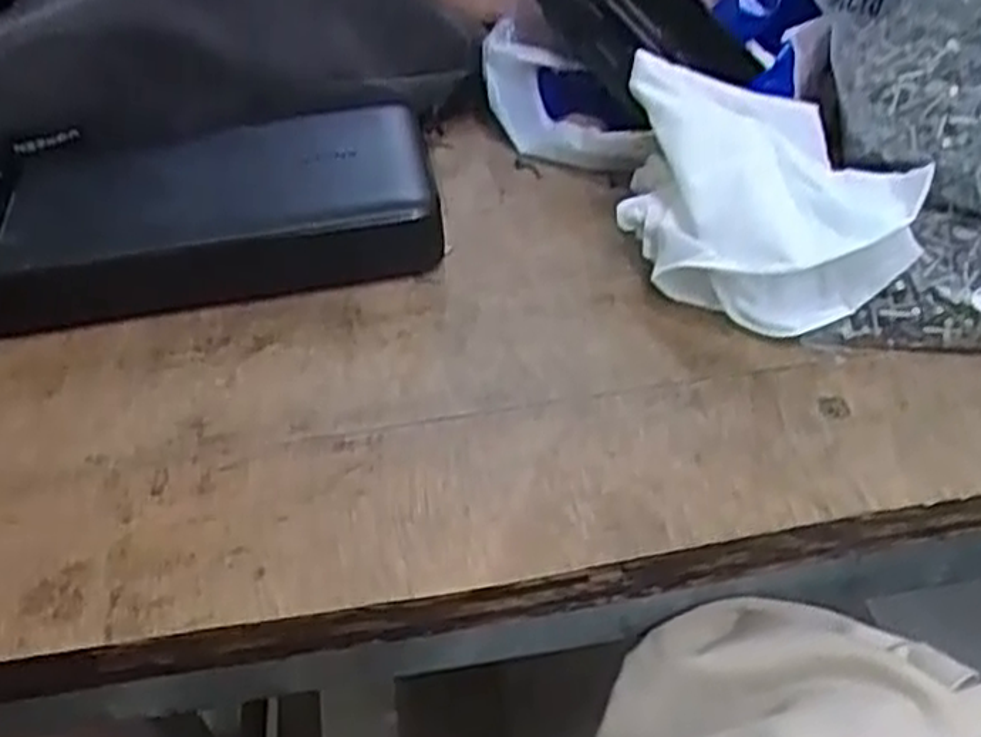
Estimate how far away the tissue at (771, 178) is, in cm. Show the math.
Edge pixels: (636, 172), (919, 257)
Real size: about 8.3 cm
Apparent size = sqrt((919 - 636)^2 + (257 - 172)^2) = 295 px
Focal length: about 1030 px
Distance = focal length * real size / apparent size = 1030 * 8.3 / 295 = 29.0 cm
